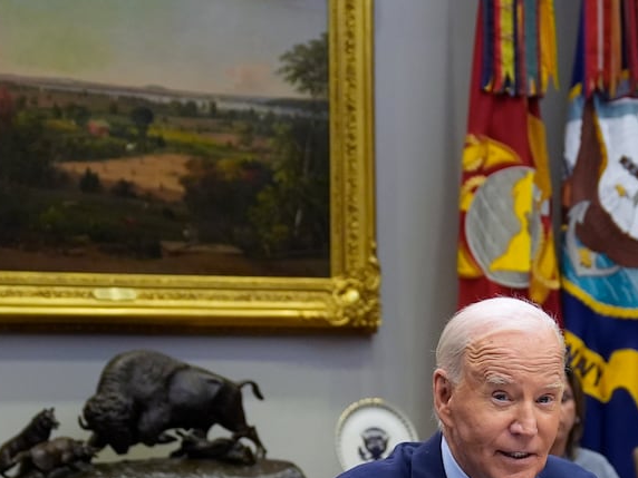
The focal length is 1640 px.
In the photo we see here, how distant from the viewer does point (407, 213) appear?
5813 mm

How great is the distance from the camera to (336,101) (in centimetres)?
569

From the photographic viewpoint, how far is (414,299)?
5.78m

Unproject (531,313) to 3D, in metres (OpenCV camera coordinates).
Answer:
(0.37, 0.13, 2.85)

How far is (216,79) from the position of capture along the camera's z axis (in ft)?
18.3

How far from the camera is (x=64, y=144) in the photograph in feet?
17.6

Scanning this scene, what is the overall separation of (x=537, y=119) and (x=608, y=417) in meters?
1.07

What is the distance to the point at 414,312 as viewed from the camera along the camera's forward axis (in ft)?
18.9

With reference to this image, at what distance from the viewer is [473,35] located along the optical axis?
5975 mm

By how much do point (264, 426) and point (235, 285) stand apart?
0.48 meters

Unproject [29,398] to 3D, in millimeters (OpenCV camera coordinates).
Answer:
(-911, 506, 5225)

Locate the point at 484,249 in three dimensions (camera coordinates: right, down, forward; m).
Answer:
(0.57, 0.03, 5.59)

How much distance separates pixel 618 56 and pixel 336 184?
1071mm

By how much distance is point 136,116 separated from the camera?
5481mm

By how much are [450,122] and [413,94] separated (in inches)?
6.6

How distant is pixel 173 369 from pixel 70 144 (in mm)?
901

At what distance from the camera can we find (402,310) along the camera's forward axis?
5.76m

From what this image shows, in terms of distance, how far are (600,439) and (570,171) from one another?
941 mm
